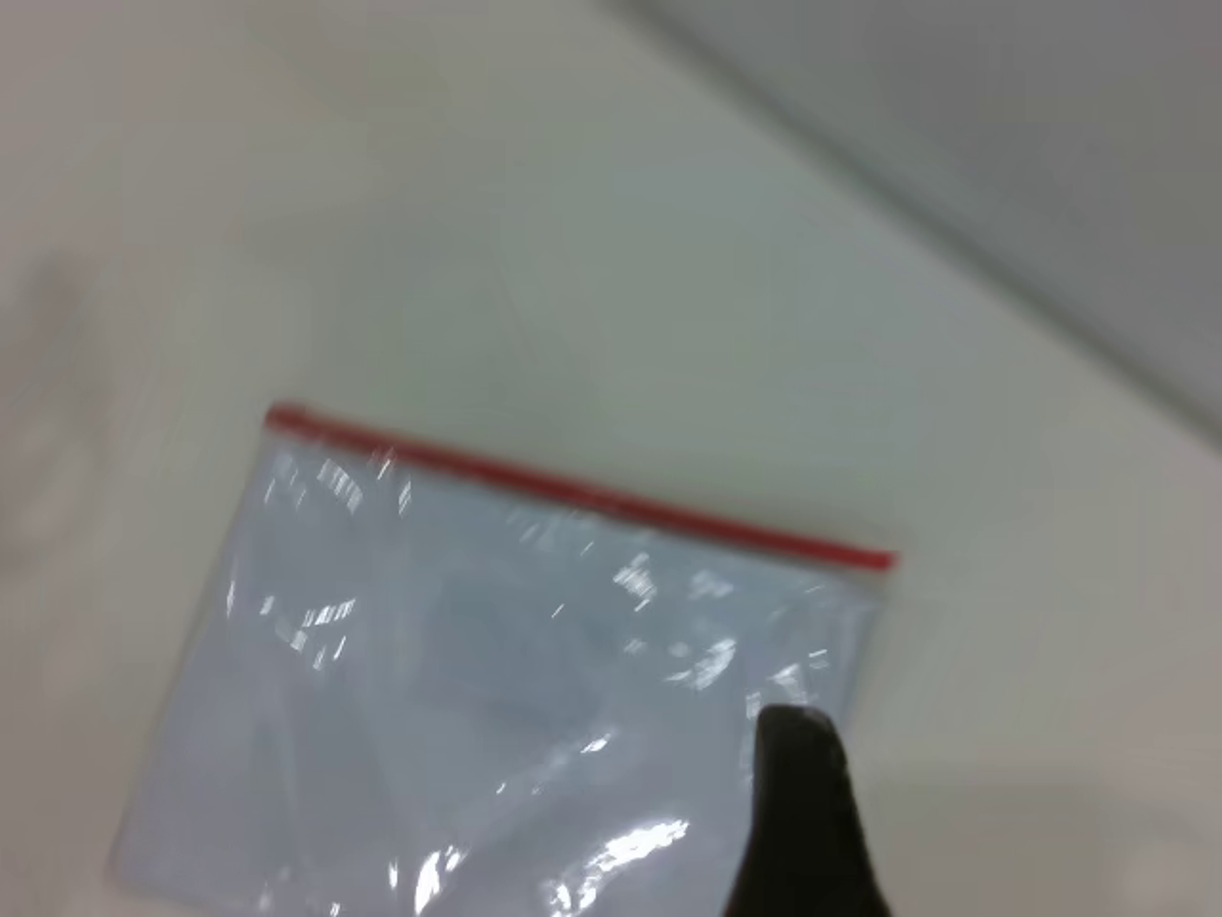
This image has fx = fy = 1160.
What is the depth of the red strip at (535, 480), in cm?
58.4
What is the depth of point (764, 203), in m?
0.596
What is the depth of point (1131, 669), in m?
0.514
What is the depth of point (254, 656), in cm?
57.4
